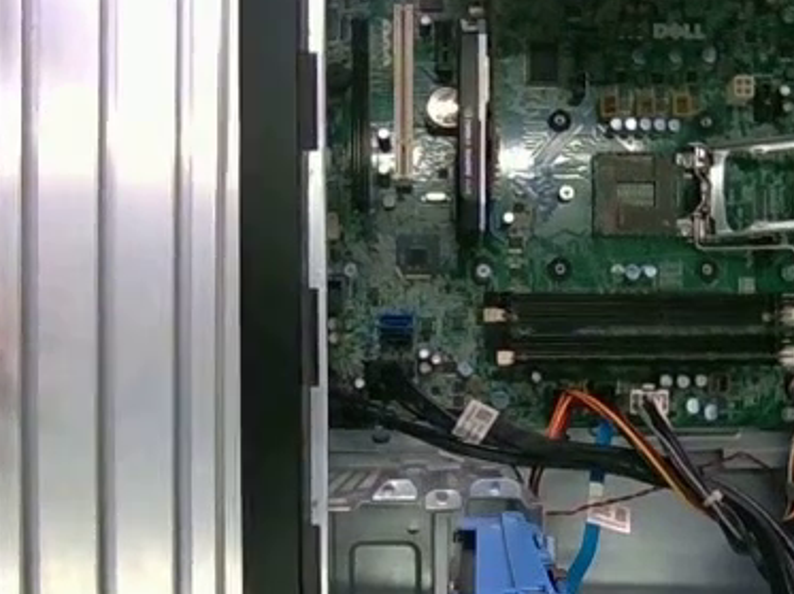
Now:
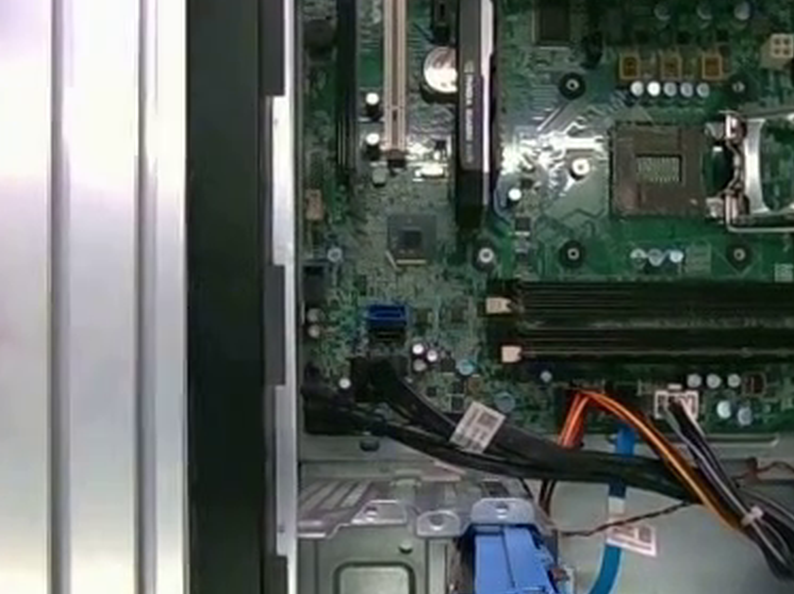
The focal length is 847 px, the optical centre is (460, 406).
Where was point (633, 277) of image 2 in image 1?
[613, 290]
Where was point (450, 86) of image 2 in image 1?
[451, 121]
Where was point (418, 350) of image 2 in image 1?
[423, 354]
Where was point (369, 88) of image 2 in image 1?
[380, 123]
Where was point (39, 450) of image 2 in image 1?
[88, 442]
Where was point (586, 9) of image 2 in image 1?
[572, 53]
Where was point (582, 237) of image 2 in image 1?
[568, 254]
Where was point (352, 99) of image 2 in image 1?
[365, 133]
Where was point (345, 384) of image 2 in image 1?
[360, 384]
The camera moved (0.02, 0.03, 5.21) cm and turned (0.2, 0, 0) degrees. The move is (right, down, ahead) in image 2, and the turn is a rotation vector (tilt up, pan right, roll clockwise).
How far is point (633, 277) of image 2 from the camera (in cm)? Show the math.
In image 1: (613, 290)
Lens distortion: small
With the camera's turn undone = (613, 290) rotated by (-0.2, 0, 0) degrees = (613, 293)
Shift in x = 613 - 633 = -20 px
Pixels from centre = 613 - 460 = 153 px
Depth = (focal length × move right - pixels from centre × move ahead) / shift = (847 × 0.02 - 153 × 5.21) / (-20) = (16.94 - 797.13) / (-20) = -780.19 / (-20) = 39.0 cm
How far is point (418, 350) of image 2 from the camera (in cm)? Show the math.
In image 1: (423, 354)
Lens distortion: small
With the camera's turn undone = (423, 354) rotated by (-0.2, 0, 0) degrees = (423, 357)
Shift in y = 357 - 350 = 7 px, too small to triangulate
Estimated depth ≈ 37.1 cm
